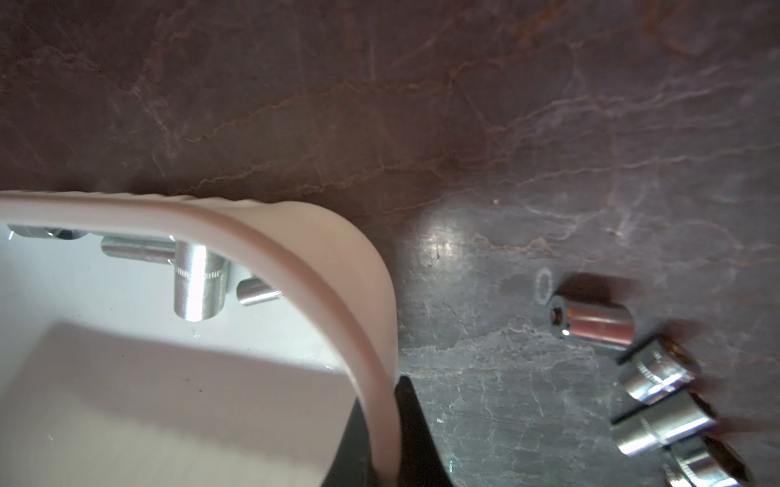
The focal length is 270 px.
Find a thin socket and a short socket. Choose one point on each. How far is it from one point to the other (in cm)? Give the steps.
Thin socket: pixel (597, 323), depth ≈ 10.8 cm
Short socket: pixel (659, 367), depth ≈ 11.7 cm
Offset across the image ≈ 4.0 cm
Depth offset = 11.7 − 10.8 = 0.9 cm
Straight-line distance = √(offset across the image² + depth offset²) = √(4.0² + 0.9²) = 4.1 cm
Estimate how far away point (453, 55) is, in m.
0.084
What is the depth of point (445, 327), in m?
0.144
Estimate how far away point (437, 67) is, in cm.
8.6
